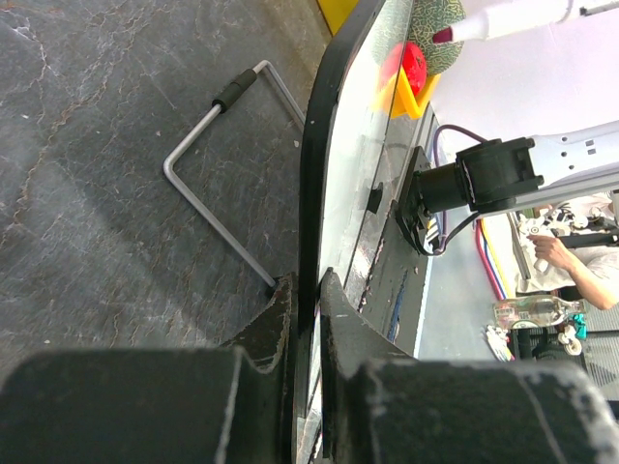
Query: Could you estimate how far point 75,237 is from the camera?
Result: about 16.2 cm
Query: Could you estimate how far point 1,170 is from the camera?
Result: about 14.4 cm
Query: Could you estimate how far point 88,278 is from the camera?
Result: about 16.2 cm
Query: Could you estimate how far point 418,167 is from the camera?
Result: about 57.4 cm
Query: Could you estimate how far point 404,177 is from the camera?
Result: about 54.0 cm
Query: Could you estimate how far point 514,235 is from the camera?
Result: about 130.1 cm
